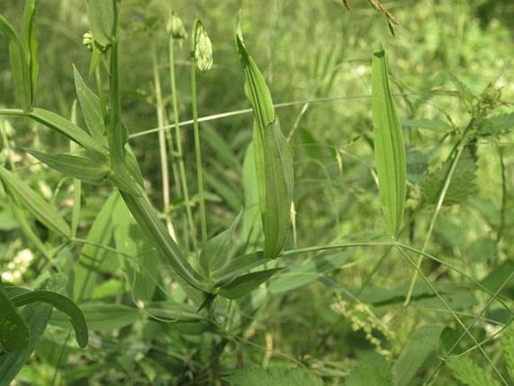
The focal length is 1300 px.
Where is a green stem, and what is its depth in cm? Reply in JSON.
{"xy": [179, 145], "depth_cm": 53.0}
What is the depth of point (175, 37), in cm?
50.5
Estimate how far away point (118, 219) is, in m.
0.54
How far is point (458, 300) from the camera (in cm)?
56.5
